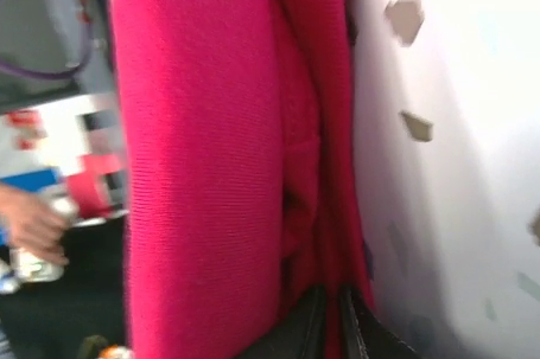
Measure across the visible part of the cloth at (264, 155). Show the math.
Real size: about 5.2 cm
Endpoints: (129, 160), (350, 153)
Size in the image = sqrt((350 - 129)^2 + (160 - 153)^2) = 221 px
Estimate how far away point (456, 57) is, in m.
0.080
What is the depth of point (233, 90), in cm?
9.4
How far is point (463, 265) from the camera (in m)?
0.098
